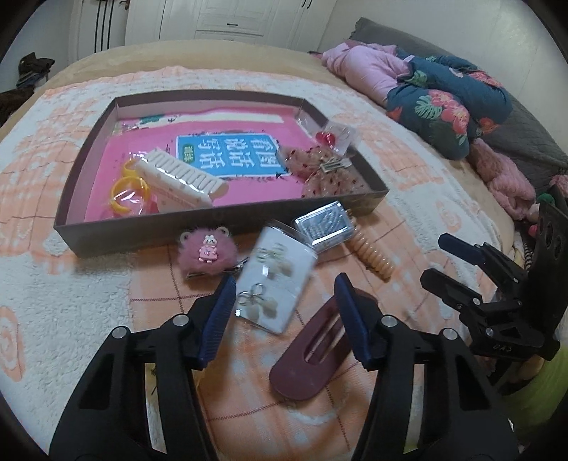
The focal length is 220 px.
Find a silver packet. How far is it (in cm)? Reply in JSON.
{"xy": [325, 225], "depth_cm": 17.4}
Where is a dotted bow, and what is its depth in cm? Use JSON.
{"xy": [327, 174], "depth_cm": 22.1}
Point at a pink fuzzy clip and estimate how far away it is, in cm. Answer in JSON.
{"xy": [206, 252], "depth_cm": 12.4}
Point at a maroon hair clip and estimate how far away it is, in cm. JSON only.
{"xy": [316, 351], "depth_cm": 11.4}
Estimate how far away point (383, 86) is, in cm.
65.2
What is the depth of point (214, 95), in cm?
27.0
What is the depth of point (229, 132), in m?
0.26
